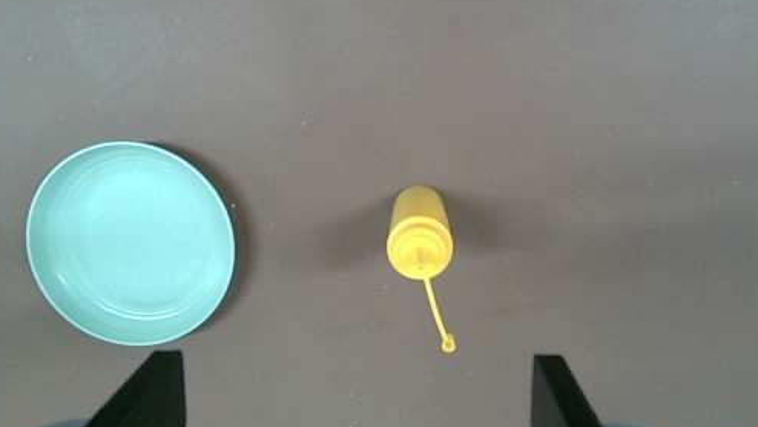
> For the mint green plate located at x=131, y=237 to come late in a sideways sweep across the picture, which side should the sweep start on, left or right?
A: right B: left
A
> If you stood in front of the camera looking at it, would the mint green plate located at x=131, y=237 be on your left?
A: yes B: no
B
